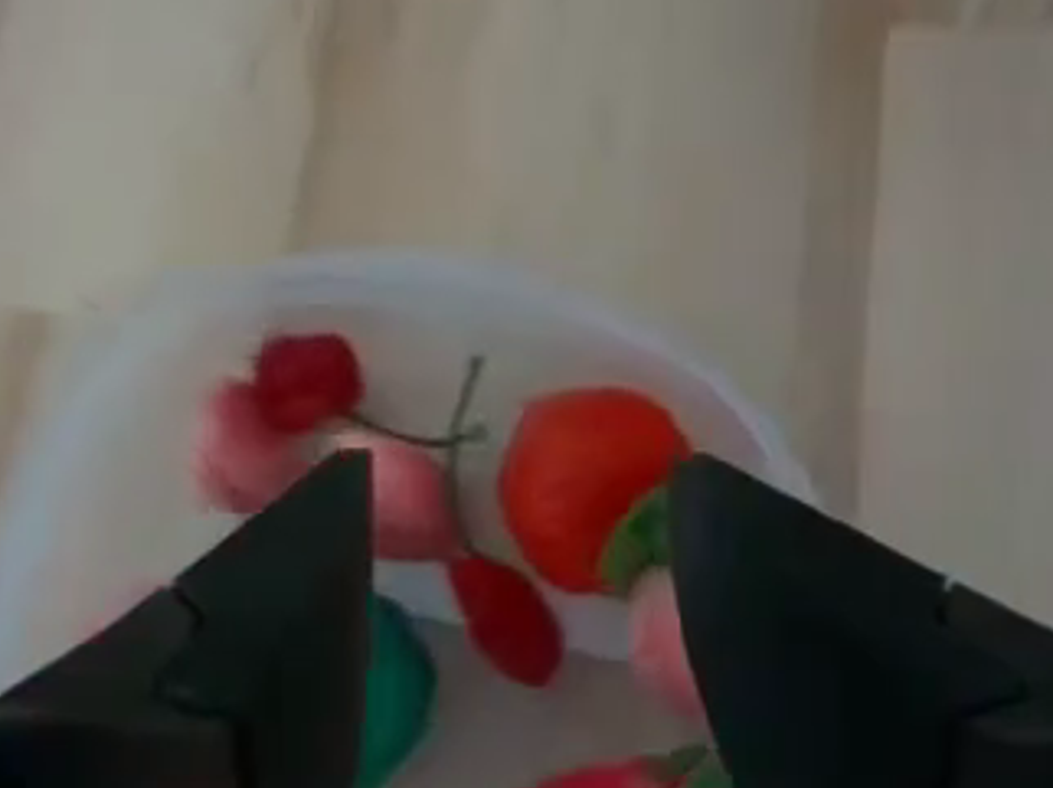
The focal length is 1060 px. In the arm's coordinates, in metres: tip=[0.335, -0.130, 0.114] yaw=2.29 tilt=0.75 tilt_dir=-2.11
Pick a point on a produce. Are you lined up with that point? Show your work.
Produce: at (590, 479)
Spot straight below the gripper: (627, 606)
Error right in the picture ≈ -0.004 m
Error up in the picture ≈ 0.022 m
Picture right, in the arm's axes = (cos(yaw), sin(yaw)) = (cos(2.29), sin(2.29)) = (-0.659, 0.752)
Picture up, in the arm's axes = (-sin(yaw), cos(yaw)) = (-0.752, -0.659)
Move = error right × picture right + error up × picture up = -0.004 × (-0.659, 0.752) + 0.022 × (-0.752, -0.659) = (-0.014, -0.018) m
New position = tip + move = (0.335, -0.130) + (-0.014, -0.018) = (0.321, -0.148) m
Length of the move = √((-0.014)² + (-0.018)²) = 0.023 m
Lined up (within 0.02 m)? 0.023 ≥ 0.02, so no
